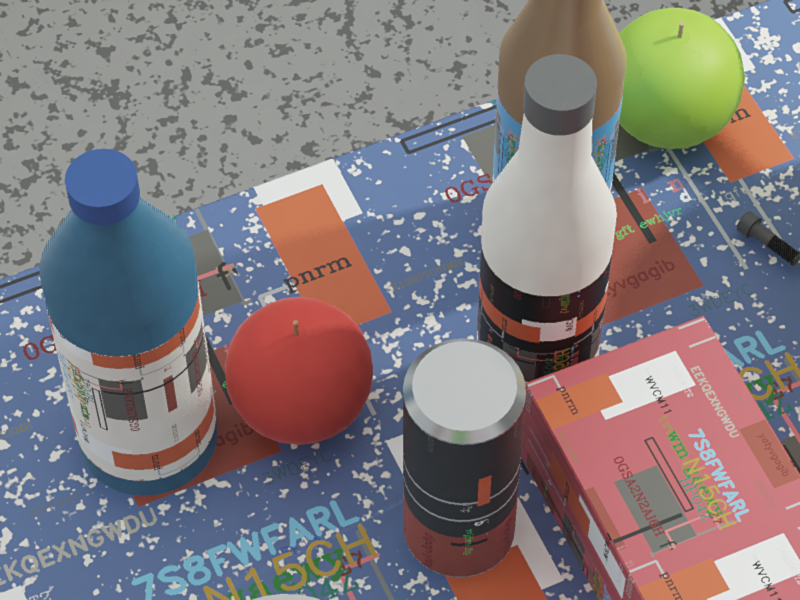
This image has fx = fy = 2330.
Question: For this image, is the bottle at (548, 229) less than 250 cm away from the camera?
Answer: yes

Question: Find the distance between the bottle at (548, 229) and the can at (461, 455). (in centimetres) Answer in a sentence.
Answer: The segment joining the bottle at (548, 229) and the can at (461, 455) has a length of 10.7 cm.

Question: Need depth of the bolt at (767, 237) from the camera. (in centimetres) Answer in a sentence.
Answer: In this image, the depth of the bolt at (767, 237) is roughly 119.5 cm.

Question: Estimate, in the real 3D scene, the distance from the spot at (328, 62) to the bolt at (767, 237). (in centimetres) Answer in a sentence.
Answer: Measured point to point, the spot at (328, 62) and the bolt at (767, 237) are 94.4 cm apart.

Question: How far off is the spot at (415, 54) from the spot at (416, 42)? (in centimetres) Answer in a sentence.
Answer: The real-world distance between the spot at (416, 42) and the spot at (415, 54) is approximately 1.4 cm.

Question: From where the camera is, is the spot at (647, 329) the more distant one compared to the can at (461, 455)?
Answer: yes

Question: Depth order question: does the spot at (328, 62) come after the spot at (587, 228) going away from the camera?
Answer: yes

